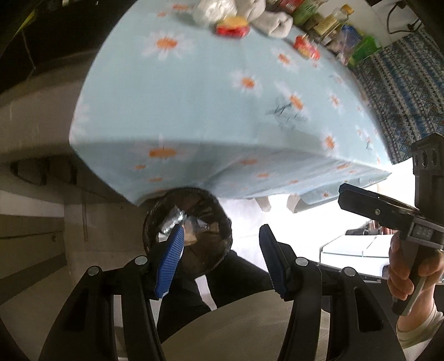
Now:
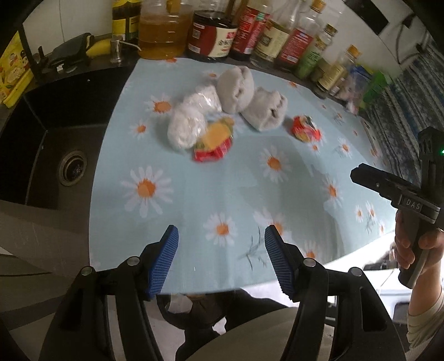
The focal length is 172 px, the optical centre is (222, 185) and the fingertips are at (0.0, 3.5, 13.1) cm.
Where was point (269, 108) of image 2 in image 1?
[278, 19]
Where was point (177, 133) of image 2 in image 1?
[207, 6]
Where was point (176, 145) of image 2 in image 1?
[201, 18]
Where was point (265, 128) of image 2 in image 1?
[274, 34]
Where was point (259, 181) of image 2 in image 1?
[274, 64]
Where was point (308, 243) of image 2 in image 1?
[325, 127]
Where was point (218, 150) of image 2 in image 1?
[238, 31]
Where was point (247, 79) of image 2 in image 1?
out of view
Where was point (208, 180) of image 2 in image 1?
[229, 48]
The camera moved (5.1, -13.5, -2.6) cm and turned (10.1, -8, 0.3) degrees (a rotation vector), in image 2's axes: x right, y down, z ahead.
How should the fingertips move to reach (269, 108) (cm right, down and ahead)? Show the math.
In image 1: (278, 19)
Lens distortion: too large to triangulate
Depth: about 23.8 cm
Right of the camera: about 7.2 cm
Down from the camera: about -11.9 cm
From the fingertips = (right, down, depth) - fingertips = (7.2, -11.9, 23.8) - (0.0, 3.5, 13.1) = (7.2, -15.4, 10.7) cm
Between the fingers? no
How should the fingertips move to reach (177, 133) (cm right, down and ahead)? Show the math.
In image 1: (207, 6)
Lens distortion: too large to triangulate
Depth: about 18.7 cm
Right of the camera: about -5.2 cm
Down from the camera: about -6.0 cm
From the fingertips = (right, down, depth) - fingertips = (-5.2, -6.0, 18.7) - (0.0, 3.5, 13.1) = (-5.2, -9.5, 5.6) cm
Between the fingers? no
